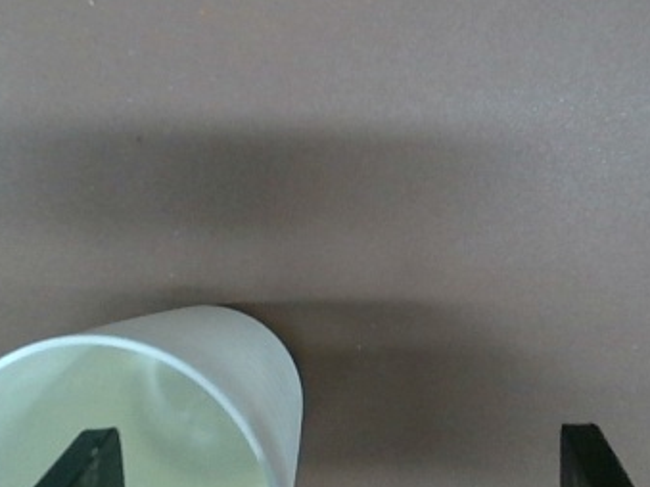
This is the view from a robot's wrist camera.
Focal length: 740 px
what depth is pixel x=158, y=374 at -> 231 millimeters.
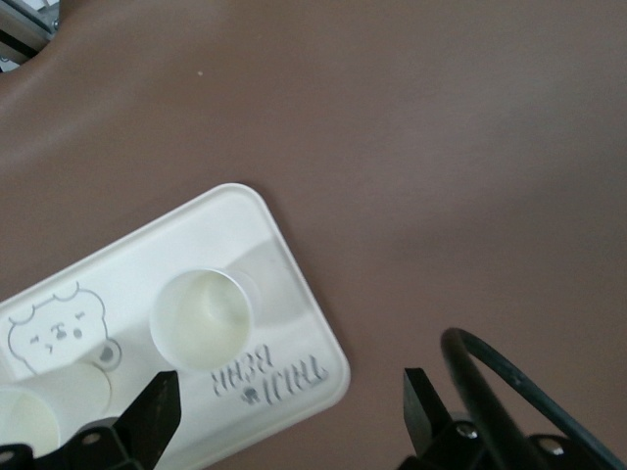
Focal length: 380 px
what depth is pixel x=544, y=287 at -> 337 millimeters.
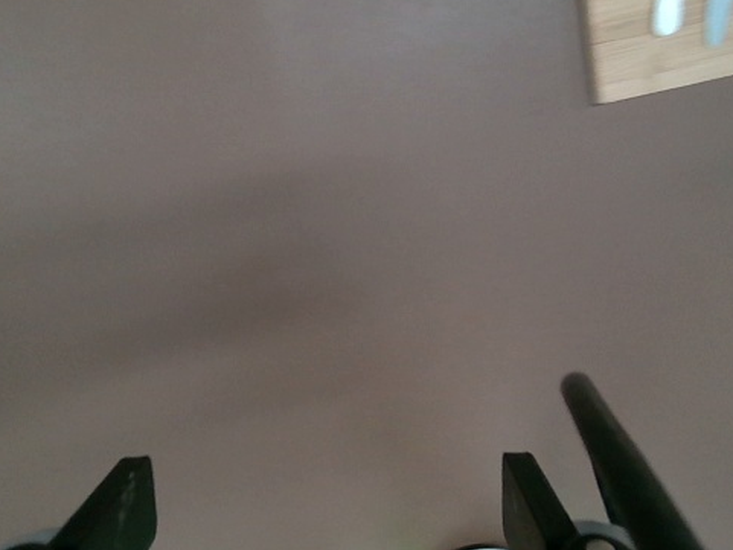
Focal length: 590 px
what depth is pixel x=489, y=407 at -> 651 millimeters.
